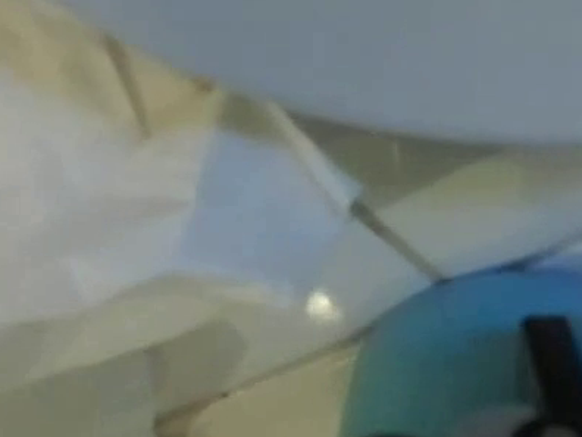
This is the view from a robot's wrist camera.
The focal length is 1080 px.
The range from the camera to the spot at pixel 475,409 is 17.3 cm.
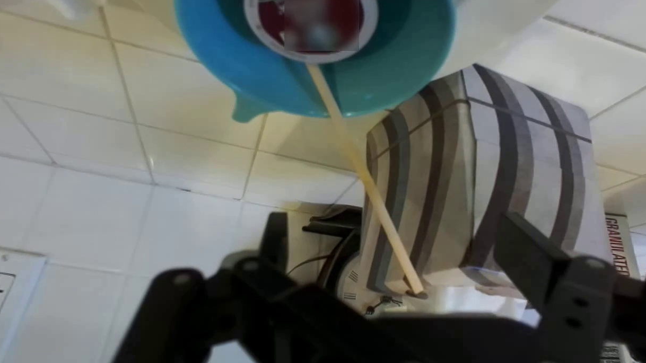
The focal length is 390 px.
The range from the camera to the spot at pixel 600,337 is 8.1 cm.
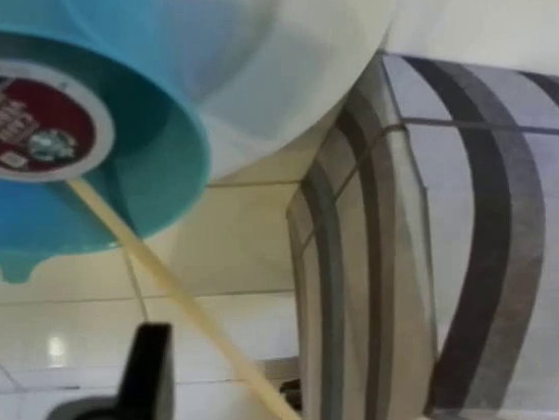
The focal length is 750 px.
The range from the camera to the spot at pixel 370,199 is 25.9 cm.
